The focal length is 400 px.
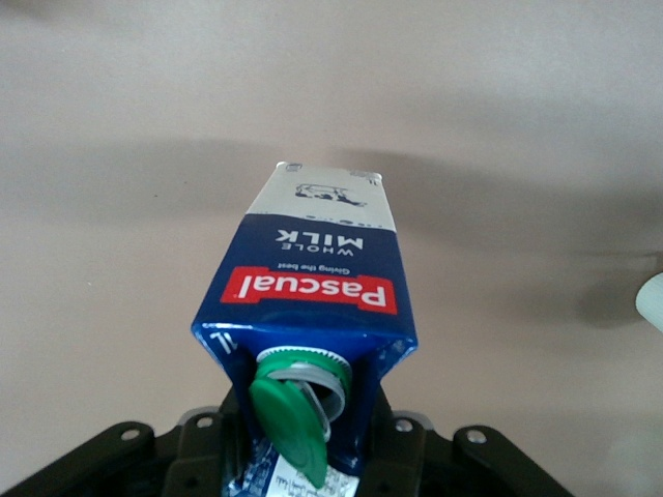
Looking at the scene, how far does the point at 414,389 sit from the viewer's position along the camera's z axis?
592 mm

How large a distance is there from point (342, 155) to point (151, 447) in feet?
1.232

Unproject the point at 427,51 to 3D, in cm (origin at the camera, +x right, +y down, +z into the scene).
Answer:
(9.3, -20.2, 40.0)

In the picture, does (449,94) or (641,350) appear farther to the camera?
(641,350)

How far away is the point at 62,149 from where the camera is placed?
0.432m

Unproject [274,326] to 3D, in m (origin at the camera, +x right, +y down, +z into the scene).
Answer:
(-0.017, 0.021, 0.115)

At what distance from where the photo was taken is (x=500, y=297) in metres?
0.526

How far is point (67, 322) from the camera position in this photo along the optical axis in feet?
1.733

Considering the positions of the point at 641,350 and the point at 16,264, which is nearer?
the point at 16,264

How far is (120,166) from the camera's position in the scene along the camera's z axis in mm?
441

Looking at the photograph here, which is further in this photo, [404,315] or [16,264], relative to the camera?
[16,264]

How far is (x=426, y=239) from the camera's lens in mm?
488

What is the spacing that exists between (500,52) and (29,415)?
793 mm

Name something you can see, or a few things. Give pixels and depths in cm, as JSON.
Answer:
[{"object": "green cap", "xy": [295, 419], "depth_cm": 11.3}]

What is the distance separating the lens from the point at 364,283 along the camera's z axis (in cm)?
13.8

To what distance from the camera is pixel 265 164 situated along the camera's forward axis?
17.50 inches

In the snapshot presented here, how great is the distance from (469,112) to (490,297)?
23.9 cm

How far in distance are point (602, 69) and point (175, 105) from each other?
1.454 ft
